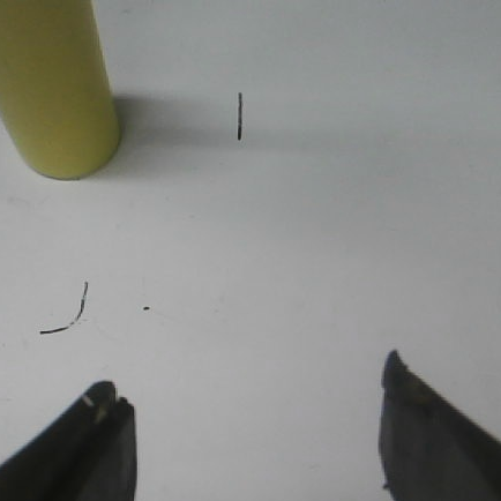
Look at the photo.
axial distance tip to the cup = 17 centimeters
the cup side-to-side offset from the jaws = Left: 10 centimeters
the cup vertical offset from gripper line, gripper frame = Up: 7 centimeters
